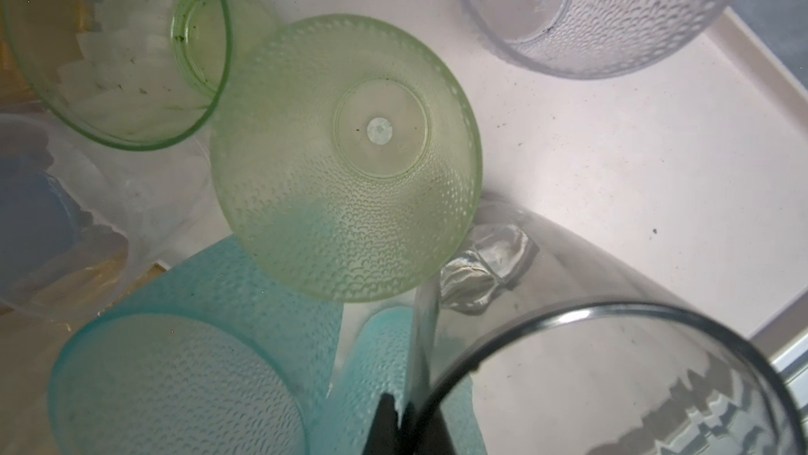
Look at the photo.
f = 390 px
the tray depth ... 7.9 inches
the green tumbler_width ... 3.0 inches
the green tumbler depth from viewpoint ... 4.2 inches
